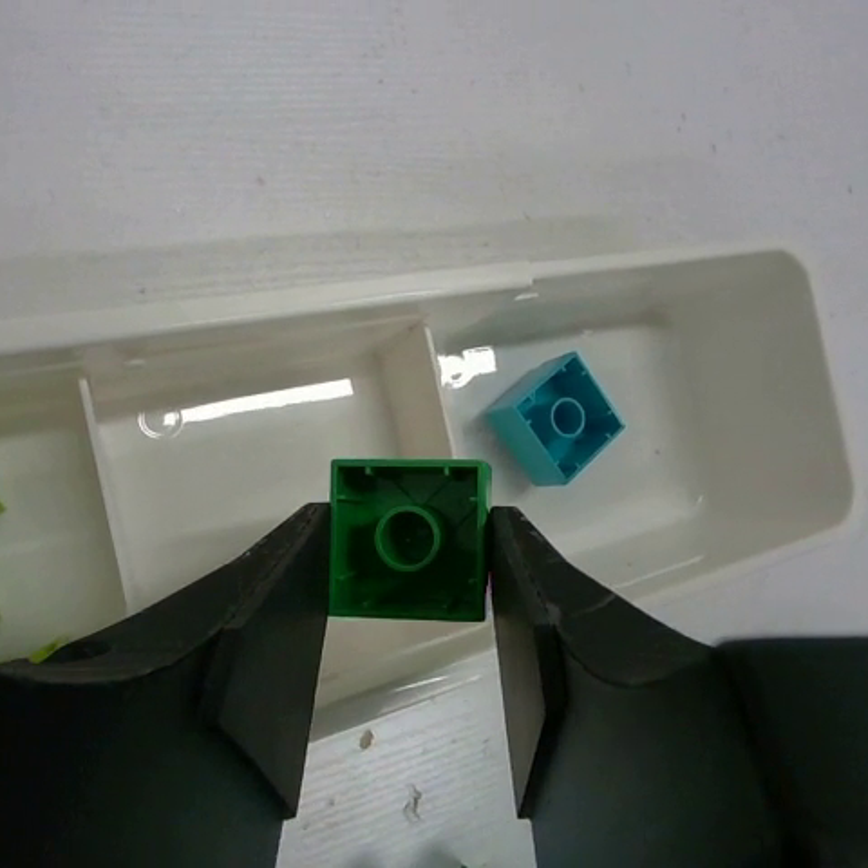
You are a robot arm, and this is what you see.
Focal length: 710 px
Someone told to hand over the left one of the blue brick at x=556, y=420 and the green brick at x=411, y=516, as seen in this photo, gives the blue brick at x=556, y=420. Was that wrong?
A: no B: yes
B: yes
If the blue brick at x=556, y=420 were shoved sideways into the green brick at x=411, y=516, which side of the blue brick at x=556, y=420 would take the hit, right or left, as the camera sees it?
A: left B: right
A: left
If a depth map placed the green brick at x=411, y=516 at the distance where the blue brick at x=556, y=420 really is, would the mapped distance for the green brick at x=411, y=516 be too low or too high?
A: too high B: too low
A: too high
